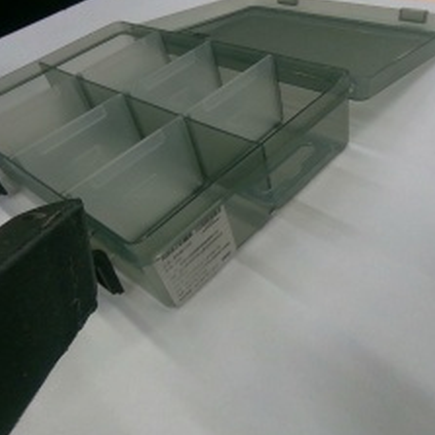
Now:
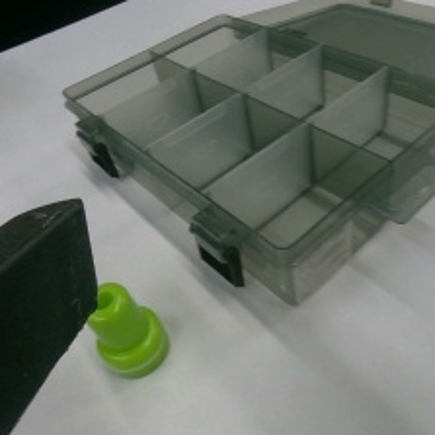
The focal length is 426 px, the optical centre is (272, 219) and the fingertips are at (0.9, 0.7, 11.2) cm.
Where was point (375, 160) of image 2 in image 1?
[241, 143]
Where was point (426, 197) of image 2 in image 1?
[307, 179]
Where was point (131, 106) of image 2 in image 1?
[8, 117]
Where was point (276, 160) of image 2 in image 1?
[152, 157]
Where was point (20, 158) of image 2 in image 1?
out of view
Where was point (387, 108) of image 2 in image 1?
[280, 98]
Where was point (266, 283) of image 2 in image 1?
[146, 287]
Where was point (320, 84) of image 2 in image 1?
[216, 82]
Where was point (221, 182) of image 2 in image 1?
[85, 183]
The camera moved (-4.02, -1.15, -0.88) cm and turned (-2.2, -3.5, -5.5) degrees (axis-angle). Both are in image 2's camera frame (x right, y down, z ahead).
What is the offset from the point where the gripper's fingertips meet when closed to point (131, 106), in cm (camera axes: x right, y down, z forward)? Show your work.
In image 1: (8, 117)
Lens distortion: small
Without the rotation = (8, 117) rotated by (2.2, 3.5, 5.5) degrees = (51, 80)
Disparity in x = 51 - 131 = -80 px
Pixels from centre = 51 - 272 = -221 px
Depth = (focal length × move right - pixels from centre × move ahead) / disparity = (426 × (-4.02) - (-221) × (-0.88)) / (-80) = (-1712.52 - 194.48) / (-80) = -1907 / (-80) = 23.8 cm
Right of the camera = (x - centre x) × depth / focal length = (131 - 272) × 23.8 / 426 = -7.9 cm
Down from the camera = (y - centre y) × depth / focal length = (106 - 219) × 23.8 / 426 = -6.3 cm
From the fingertips = (right, down, depth) - fingertips = (-7.9, -6.3, 23.8) - (0.9, 0.7, 11.2) = (-8.8, -7.0, 12.6) cm
Would closing now pinch that exact spot? no
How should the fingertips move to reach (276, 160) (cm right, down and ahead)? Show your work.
In image 1: (152, 157)
Lens distortion: small
Without the rotation = (152, 157) rotated by (2.2, 3.5, 5.5) degrees = (186, 131)
Disparity in x = 186 - 276 = -90 px
Pixels from centre = 186 - 272 = -86 px
Depth = (focal length × move right - pixels from centre × move ahead) / disparity = (426 × (-4.02) - (-86) × (-0.88)) / (-90) = (-1712.52 - 75.68) / (-90) = -1788.2 / (-90) = 19.9 cm
Right of the camera = (x - centre x) × depth / focal length = (276 - 272) × 19.9 / 426 = 0.2 cm
Down from the camera = (y - centre y) × depth / focal length = (160 - 219) × 19.9 / 426 = -2.8 cm
From the fingertips = (right, down, depth) - fingertips = (0.2, -2.8, 19.9) - (0.9, 0.7, 11.2) = (-0.7, -3.5, 8.7) cm
Would closing now pinch that exact spot? no
